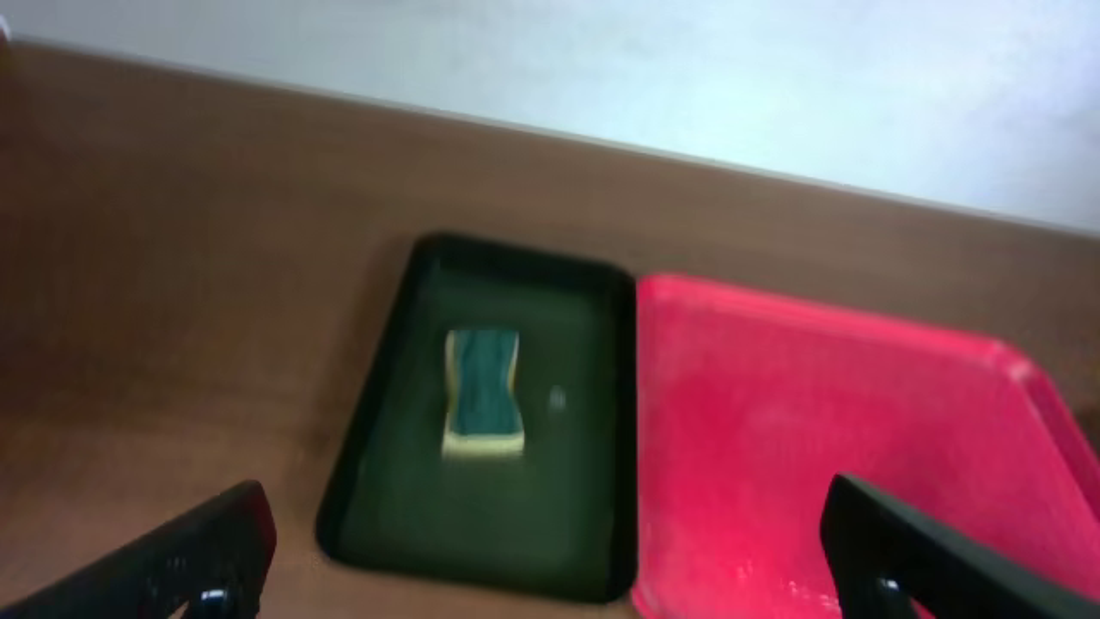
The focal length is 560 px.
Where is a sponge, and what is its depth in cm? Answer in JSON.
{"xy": [483, 430], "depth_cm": 37.2}
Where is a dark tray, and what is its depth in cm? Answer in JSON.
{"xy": [518, 523], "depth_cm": 36.5}
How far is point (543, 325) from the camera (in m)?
0.470
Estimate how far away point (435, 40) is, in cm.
58.1
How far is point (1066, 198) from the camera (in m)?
0.693
